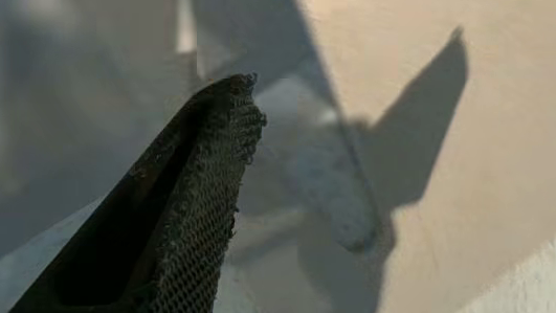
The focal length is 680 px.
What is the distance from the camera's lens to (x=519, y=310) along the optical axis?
270 mm

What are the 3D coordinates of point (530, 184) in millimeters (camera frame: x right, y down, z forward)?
(93, 11, 239)

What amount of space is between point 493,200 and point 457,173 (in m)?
0.023

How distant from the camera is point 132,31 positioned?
17.2 cm

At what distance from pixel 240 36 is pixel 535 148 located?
117 mm

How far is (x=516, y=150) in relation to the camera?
9.00 inches

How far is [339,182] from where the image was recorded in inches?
8.30

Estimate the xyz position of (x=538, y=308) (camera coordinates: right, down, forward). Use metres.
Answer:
(0.110, 0.066, 0.275)

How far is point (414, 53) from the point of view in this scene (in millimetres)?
198

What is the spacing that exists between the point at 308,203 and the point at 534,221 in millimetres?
98

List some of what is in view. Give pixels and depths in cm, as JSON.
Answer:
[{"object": "slot handle", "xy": [332, 188], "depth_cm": 21.1}]

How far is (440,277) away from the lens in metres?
0.243

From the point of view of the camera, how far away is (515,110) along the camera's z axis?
0.221 m

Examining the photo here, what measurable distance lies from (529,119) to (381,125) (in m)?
0.058

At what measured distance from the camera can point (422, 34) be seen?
7.71 inches
